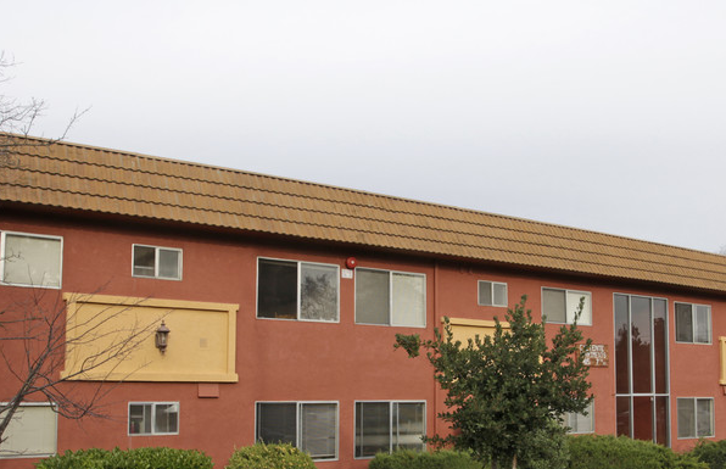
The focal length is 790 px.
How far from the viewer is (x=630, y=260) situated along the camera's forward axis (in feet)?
67.8

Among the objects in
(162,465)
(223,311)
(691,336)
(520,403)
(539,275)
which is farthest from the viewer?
(691,336)

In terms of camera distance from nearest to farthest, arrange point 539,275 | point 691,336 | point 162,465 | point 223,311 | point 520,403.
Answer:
point 520,403
point 162,465
point 223,311
point 539,275
point 691,336

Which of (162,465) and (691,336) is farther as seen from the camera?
(691,336)

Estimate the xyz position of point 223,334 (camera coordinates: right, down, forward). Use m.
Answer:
(-2.47, 1.79, 13.95)

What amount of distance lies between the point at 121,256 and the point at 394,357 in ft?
18.8

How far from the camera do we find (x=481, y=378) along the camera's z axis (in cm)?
978

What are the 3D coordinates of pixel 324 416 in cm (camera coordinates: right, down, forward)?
(-73, 348, 1488)

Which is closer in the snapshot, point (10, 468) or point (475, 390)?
point (475, 390)

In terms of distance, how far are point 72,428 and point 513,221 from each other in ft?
36.0

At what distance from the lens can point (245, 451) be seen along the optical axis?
13.2m

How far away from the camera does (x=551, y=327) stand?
60.3 ft

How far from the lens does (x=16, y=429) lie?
12.0m

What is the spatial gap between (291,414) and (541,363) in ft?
20.0

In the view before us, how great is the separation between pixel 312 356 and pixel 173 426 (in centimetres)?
298

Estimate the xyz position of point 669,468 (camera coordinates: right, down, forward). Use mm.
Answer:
(6311, 4812, 15718)

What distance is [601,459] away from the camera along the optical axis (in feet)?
52.6

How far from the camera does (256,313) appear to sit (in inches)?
569

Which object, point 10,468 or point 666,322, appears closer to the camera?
point 10,468

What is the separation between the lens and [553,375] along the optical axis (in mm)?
9746

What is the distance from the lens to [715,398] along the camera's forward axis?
73.0 ft

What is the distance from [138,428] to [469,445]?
232 inches

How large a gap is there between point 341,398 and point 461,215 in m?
5.22
